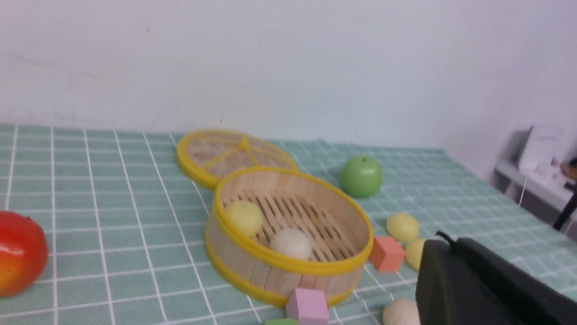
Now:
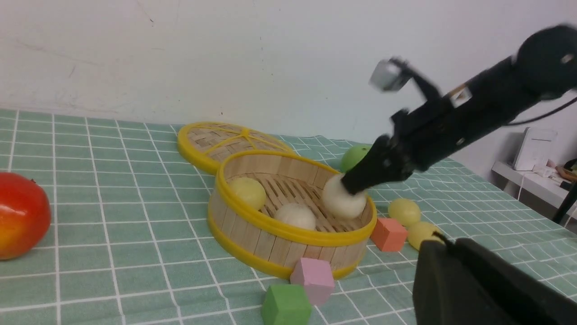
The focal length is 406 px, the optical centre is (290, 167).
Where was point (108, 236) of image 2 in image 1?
[106, 266]
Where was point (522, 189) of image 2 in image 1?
[524, 191]
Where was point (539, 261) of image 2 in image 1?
[538, 275]
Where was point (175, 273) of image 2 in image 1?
[171, 305]
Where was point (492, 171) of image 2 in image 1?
[495, 171]
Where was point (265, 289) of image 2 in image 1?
[260, 320]
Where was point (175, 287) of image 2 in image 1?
[171, 319]
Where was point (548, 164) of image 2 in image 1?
[552, 162]
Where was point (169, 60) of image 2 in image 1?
[168, 70]
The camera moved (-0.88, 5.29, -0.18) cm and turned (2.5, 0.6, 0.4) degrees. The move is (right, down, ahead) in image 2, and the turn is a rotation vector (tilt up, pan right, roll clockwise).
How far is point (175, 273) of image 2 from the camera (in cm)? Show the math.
Same point in image 1: (171, 305)
Lens distortion: small
Corrected for the turn = (171, 305) rotated by (-2.5, -0.6, -0.4) degrees = (165, 326)
Parallax in y = 326 - 273 = 53 px
Pixels from centre = 326 - 167 = 159 px
Depth = (focal length · move down - pixels from centre · move ahead) / parallax = (406 · 5.29 - 159 · (-0.18)) / 53 = (2147.74 - (-28.62)) / 53 = 2176.36 / 53 = 41.1 cm
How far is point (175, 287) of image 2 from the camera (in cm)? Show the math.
Same point in image 1: (171, 319)
Lens distortion: small
Corrected for the turn = (171, 319) rotated by (-2.5, -0.6, -0.4) degrees = (165, 341)
Parallax in y = 341 - 287 = 54 px
Pixels from centre = 341 - 167 = 174 px
Depth = (focal length · move down - pixels from centre · move ahead) / parallax = (406 · 5.29 - 174 · (-0.18)) / 54 = (2147.74 - (-31.32)) / 54 = 2179.06 / 54 = 40.4 cm
